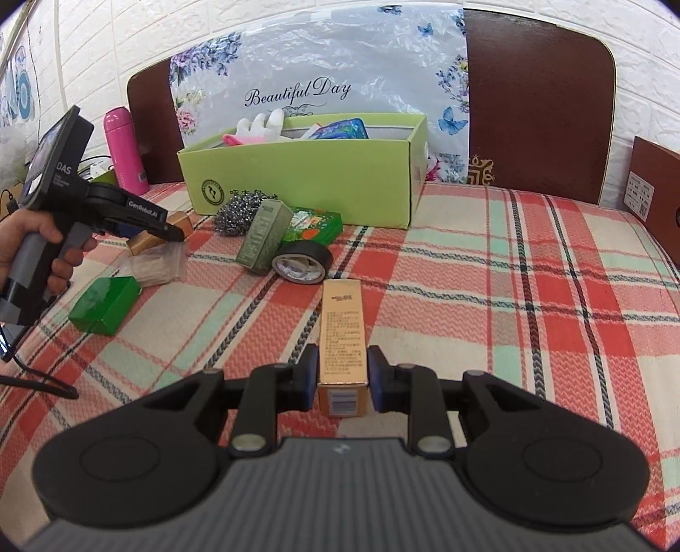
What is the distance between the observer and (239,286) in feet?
0.841

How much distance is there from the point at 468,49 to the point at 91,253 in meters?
0.575

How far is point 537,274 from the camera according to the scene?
23.5cm

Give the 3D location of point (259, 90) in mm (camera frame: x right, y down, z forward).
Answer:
(-124, -285, 406)

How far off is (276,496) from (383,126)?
0.420 meters

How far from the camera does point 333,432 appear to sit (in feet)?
0.495

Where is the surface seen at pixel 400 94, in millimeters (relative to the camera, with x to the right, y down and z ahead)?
(76, -240, 355)

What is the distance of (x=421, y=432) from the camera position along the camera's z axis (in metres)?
0.062

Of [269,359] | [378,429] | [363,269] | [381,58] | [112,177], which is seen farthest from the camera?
[112,177]

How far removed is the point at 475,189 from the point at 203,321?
344mm

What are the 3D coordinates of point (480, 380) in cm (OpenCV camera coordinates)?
(4.1, 3.0, 8.4)

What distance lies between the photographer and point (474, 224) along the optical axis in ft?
0.986

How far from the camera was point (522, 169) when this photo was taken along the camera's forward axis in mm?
358

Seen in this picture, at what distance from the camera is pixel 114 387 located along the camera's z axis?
0.174 metres

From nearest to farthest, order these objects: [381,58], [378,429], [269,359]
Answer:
[378,429]
[269,359]
[381,58]

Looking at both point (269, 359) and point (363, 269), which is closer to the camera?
point (269, 359)

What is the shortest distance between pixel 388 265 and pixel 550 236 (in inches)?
6.92

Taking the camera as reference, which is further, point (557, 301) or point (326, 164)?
point (326, 164)

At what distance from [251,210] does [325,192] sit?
0.076 m

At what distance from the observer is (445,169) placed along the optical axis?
15.66 inches

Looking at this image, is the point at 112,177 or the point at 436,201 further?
the point at 112,177

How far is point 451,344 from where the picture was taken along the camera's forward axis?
192 millimetres

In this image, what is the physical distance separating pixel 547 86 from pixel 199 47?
1.722 feet
